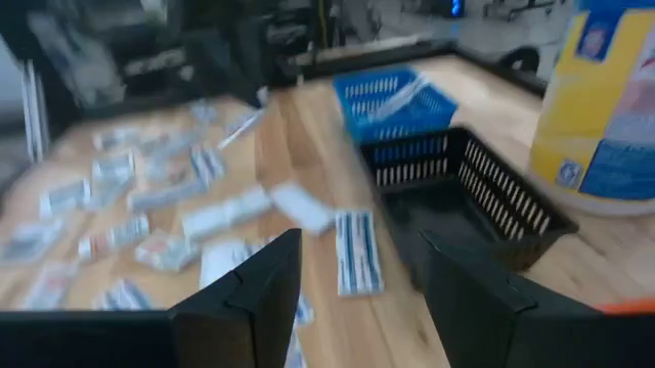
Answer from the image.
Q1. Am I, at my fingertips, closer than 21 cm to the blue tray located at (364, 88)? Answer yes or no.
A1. No.

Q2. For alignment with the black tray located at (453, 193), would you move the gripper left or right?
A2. Right.

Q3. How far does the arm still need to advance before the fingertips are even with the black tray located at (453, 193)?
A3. About 7.9 in.

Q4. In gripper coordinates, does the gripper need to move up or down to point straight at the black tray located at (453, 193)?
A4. Down.

